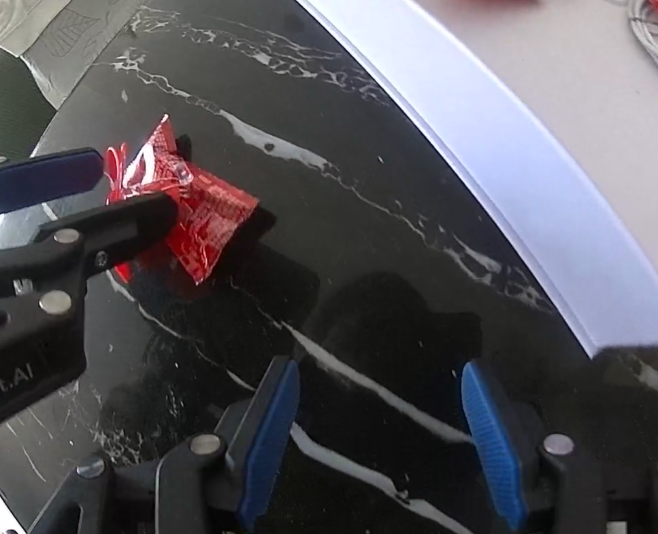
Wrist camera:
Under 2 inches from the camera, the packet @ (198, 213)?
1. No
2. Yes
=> 1.
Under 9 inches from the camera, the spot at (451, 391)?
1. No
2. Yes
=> 2.
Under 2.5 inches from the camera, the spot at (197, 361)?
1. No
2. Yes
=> 1.
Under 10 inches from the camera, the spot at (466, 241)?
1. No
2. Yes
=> 2.
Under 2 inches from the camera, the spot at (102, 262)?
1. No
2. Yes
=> 1.
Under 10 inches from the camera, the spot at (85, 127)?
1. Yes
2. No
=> 1.
